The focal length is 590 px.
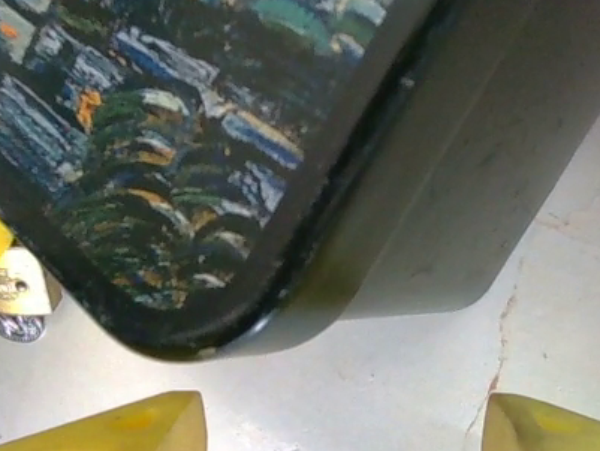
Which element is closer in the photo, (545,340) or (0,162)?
(0,162)

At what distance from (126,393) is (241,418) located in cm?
3.9

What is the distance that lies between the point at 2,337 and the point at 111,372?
0.051 meters

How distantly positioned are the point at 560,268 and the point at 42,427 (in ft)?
0.509

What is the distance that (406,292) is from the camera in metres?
0.085

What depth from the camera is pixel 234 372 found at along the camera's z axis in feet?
0.488

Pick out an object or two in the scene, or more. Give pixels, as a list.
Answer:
- painted box (237, 48)

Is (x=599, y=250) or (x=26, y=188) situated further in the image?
(x=599, y=250)

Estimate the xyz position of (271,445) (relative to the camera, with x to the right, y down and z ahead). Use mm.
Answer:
(-7, 52, 141)

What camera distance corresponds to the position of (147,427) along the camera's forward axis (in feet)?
0.263

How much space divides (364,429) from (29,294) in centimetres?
9.8

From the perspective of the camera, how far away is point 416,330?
0.126 metres

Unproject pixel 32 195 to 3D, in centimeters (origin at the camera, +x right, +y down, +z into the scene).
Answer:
(-3.3, -0.4, 7.3)

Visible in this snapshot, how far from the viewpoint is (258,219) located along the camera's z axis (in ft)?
0.183

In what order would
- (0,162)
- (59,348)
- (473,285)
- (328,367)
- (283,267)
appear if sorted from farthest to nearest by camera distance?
(59,348), (328,367), (473,285), (0,162), (283,267)

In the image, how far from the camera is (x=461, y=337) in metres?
0.121

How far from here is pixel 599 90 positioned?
100 mm

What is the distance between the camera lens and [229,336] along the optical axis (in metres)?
0.057
